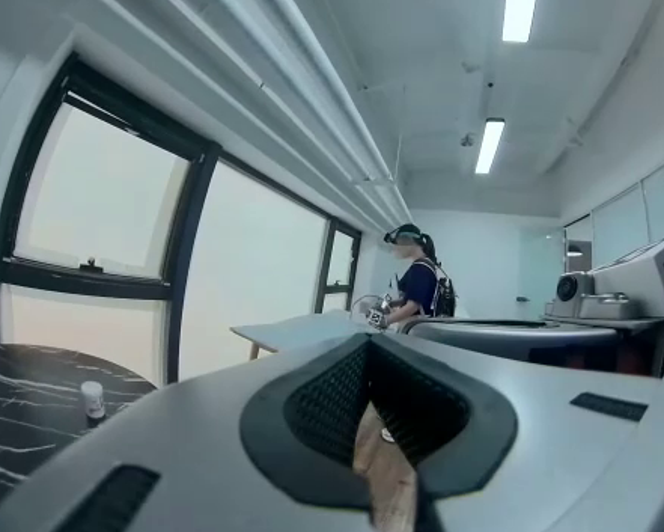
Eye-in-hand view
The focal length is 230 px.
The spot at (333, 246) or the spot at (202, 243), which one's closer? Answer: the spot at (202, 243)
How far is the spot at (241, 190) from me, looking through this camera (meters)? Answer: 1.54 m
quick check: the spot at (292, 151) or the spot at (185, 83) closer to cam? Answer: the spot at (185, 83)
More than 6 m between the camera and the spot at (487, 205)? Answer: nope
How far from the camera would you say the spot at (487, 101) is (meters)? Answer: 1.83 m
